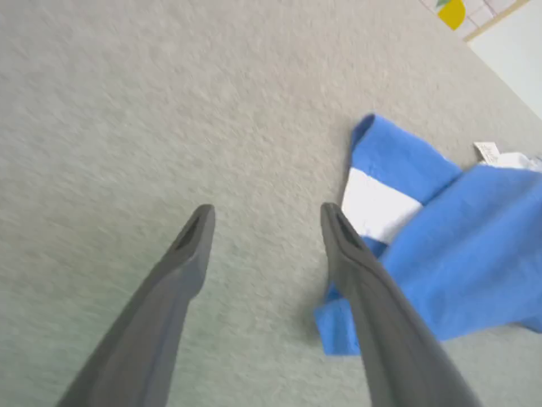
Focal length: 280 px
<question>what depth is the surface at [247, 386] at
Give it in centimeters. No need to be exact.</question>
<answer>~14cm</answer>
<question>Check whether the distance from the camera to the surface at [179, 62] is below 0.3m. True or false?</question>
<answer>True</answer>
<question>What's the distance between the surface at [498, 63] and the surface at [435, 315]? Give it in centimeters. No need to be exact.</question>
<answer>~117cm</answer>
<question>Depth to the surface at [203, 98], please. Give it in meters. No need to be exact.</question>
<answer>~0.15m</answer>
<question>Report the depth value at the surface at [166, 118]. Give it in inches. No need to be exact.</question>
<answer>~6in</answer>
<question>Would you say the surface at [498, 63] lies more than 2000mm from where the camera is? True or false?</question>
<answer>False</answer>
